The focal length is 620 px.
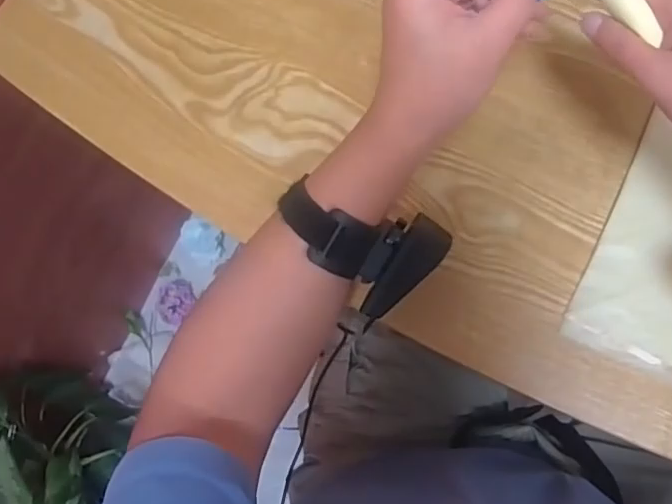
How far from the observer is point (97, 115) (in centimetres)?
53.8

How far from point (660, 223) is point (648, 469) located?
293 mm

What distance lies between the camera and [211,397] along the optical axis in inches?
13.83

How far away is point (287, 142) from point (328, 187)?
0.542ft

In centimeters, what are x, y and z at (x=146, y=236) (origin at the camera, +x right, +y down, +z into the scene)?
(-38.9, -2.1, 122.3)

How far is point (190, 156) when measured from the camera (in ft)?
1.701

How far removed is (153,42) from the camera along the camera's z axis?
21.62 inches

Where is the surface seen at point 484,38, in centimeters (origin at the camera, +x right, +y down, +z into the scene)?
(7.7, -11.2, 30.3)

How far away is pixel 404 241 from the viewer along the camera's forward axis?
1.231 feet

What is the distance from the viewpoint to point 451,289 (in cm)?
46.4

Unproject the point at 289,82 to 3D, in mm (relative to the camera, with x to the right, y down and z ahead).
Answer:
(-42, -144, 516)

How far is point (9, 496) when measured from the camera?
85.4 cm

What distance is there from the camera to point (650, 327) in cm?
41.6

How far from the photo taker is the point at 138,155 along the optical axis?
52.5 cm
